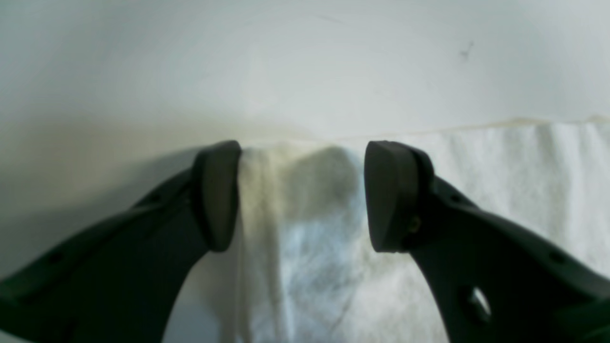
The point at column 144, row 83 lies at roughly 117 mm from the camera.
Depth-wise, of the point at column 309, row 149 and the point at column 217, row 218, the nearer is the point at column 217, row 218.
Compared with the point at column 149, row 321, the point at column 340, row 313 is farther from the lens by 44 mm.
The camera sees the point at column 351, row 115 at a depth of 122 mm.
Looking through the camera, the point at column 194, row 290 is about 110 mm away.
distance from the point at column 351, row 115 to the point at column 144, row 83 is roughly 96 mm
